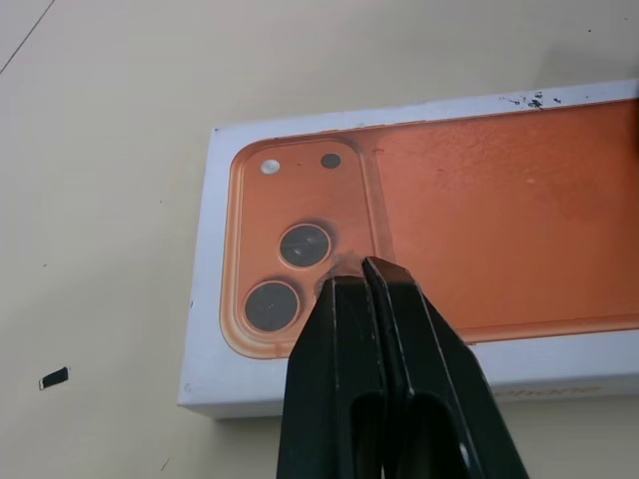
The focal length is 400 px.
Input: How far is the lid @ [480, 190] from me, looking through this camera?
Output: It's about 0.121 m away.
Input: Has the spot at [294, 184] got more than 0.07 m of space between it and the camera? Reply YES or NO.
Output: YES
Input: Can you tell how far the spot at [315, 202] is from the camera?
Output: It's roughly 0.125 m from the lens.
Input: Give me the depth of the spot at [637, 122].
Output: I'd say 0.119 m.
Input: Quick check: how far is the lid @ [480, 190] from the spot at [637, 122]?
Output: Somewhere around 0.052 m.
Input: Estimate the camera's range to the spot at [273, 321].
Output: Somewhere near 0.106 m.
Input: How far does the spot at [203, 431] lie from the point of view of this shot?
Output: It's 0.114 m away.
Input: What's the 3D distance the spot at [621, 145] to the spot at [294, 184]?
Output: About 0.106 m apart.
